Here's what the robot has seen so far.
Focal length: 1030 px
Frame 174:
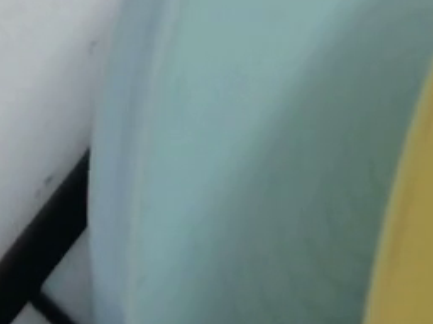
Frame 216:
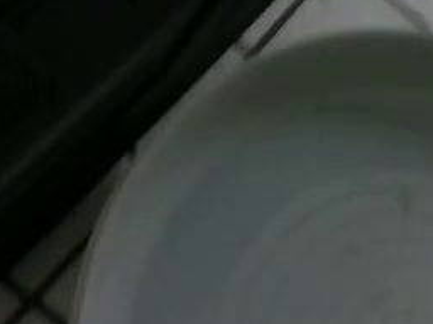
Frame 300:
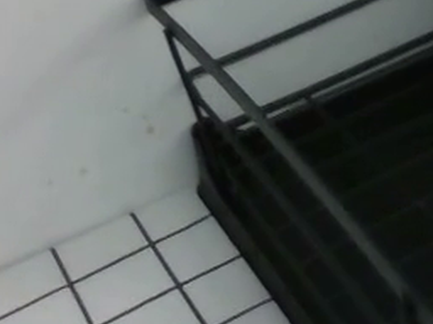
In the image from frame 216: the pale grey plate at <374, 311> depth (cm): 30.3
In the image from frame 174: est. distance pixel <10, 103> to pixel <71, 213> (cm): 3.0
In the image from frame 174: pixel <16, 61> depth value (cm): 21.7
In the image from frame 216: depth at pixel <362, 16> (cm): 34.3
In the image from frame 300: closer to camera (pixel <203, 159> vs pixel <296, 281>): pixel <296, 281>
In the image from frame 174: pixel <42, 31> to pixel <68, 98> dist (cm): 1.7
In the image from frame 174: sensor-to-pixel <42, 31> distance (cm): 21.9
